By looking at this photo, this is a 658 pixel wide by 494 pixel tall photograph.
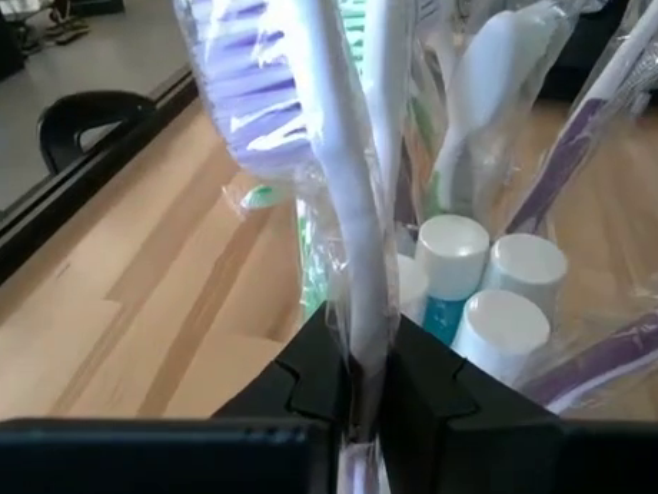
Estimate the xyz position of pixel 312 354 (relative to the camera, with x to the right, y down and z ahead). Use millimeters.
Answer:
(-3, 18, 77)

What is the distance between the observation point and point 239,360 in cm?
23.3

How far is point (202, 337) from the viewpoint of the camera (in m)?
0.244

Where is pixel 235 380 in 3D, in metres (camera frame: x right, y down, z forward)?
(-0.046, 0.065, 0.223)

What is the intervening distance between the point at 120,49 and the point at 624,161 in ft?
11.676

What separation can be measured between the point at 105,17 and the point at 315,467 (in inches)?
180.92

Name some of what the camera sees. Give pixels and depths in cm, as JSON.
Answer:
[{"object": "thin wrapped toothbrush handle", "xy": [342, 204], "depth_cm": 7.4}]

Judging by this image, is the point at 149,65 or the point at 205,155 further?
the point at 149,65

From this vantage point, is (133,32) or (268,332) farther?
(133,32)

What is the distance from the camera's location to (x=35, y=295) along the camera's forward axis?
0.269 m

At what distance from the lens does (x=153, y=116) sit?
41.5 cm

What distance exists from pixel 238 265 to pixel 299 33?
22.5 centimetres

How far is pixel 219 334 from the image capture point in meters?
0.245

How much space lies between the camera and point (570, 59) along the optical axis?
0.427 m

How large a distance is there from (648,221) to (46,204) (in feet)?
1.326

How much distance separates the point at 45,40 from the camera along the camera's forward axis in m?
3.261

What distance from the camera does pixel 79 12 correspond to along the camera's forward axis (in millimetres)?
3562

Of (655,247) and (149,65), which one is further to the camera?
(149,65)
